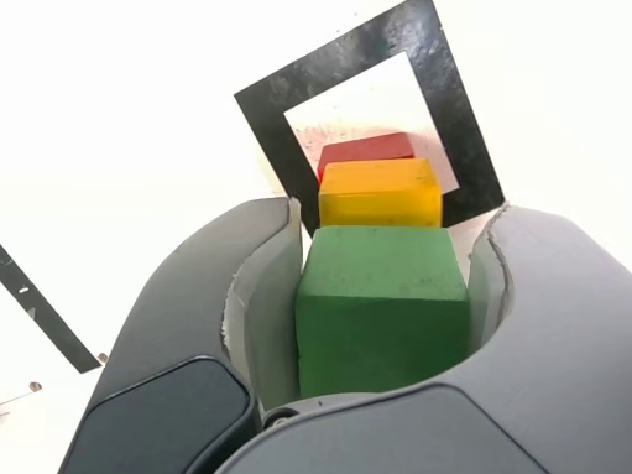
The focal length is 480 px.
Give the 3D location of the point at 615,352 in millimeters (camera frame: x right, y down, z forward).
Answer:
(39, 15, 64)

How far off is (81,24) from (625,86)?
0.248 meters

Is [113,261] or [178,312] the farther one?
[113,261]

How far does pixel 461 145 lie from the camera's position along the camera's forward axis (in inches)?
9.18

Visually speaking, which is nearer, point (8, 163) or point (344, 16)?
point (344, 16)

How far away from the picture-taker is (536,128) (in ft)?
0.746

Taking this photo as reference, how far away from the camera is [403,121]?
0.757 feet

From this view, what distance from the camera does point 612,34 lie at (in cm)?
20.9

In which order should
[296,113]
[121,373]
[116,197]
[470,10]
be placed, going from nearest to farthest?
[121,373], [470,10], [296,113], [116,197]

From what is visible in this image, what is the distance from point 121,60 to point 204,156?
0.194 feet

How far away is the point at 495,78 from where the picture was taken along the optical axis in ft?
0.720

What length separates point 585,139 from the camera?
0.747ft

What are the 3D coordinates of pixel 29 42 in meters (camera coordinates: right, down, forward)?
(-0.139, -0.094, 0.229)

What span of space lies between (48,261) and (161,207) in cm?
8.5

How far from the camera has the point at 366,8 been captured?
0.694ft

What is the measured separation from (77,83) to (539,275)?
9.24 inches

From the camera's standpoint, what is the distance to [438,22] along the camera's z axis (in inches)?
8.34
